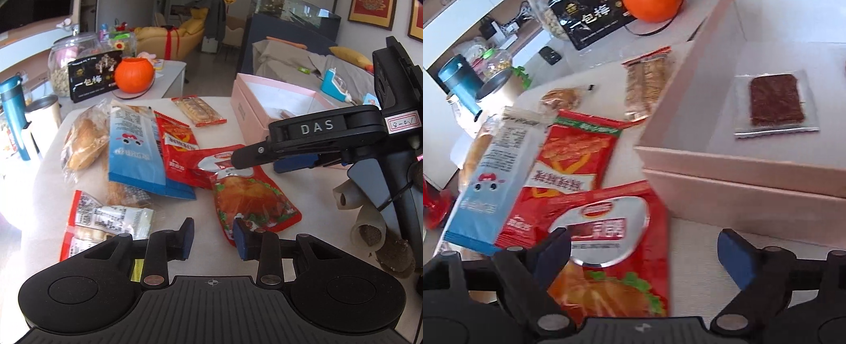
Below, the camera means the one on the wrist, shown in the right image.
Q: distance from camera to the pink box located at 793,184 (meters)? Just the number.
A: 0.106
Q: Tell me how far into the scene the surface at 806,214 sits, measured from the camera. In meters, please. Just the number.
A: 0.115
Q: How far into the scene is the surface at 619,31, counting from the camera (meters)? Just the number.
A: 0.712
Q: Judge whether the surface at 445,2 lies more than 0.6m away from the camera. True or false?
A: True.
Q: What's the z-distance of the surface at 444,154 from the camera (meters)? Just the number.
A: 1.496
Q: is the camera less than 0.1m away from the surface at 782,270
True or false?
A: True.
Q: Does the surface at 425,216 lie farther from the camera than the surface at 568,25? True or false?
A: True.
